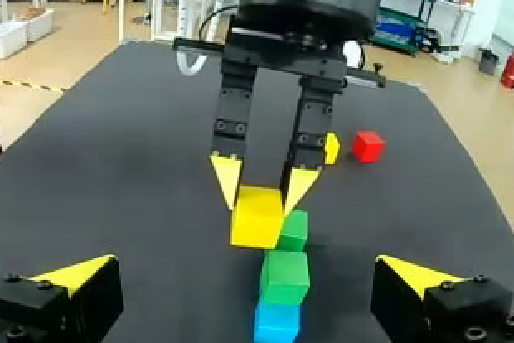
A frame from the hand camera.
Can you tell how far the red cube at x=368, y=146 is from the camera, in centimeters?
45.5 centimeters.
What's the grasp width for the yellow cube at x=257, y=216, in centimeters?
3.2 centimeters.
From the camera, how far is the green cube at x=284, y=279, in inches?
8.9 inches.
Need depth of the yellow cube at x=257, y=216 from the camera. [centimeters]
22.2 centimeters.
